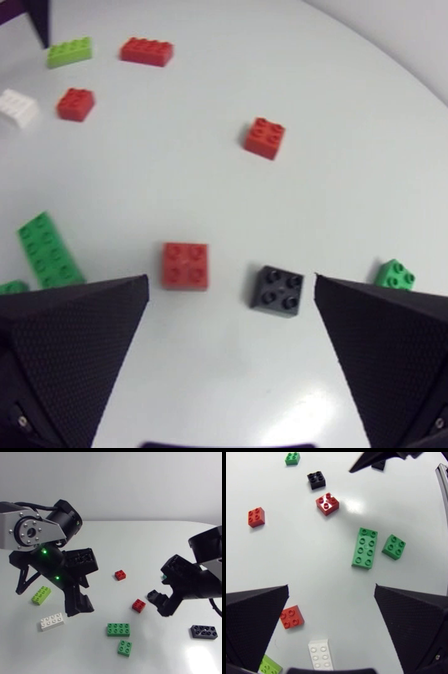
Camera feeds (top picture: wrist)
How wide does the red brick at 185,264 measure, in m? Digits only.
0.032
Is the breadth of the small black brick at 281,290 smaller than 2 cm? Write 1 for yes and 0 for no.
0
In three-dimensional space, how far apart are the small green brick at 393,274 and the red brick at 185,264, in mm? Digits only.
175
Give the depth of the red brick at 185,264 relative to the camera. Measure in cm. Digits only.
19.0
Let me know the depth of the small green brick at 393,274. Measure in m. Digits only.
0.215
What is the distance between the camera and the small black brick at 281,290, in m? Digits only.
0.194
